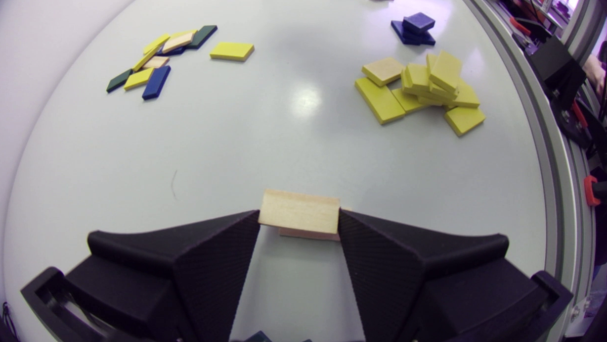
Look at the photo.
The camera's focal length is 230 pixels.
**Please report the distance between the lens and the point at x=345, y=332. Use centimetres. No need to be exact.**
Depth: 10cm.

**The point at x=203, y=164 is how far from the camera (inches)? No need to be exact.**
Somewhere near 6in.

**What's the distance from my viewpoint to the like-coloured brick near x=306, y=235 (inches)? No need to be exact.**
I'd estimate 5in.

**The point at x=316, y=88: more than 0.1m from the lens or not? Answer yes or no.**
Yes.

